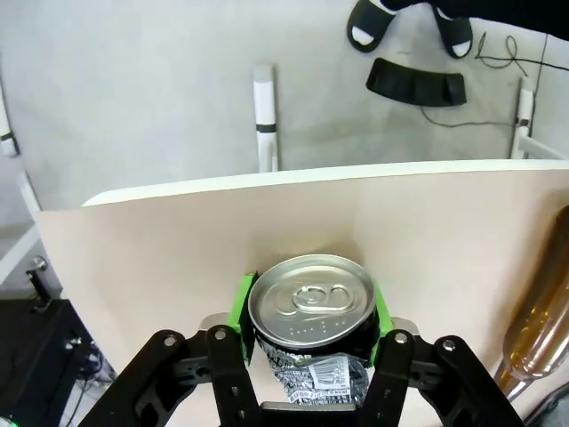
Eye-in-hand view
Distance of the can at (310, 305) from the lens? I'd say 13 centimeters.
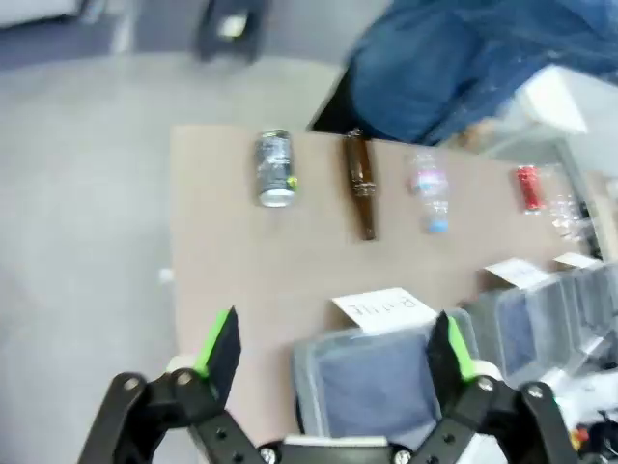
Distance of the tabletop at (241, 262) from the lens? I'd say 50 centimeters.
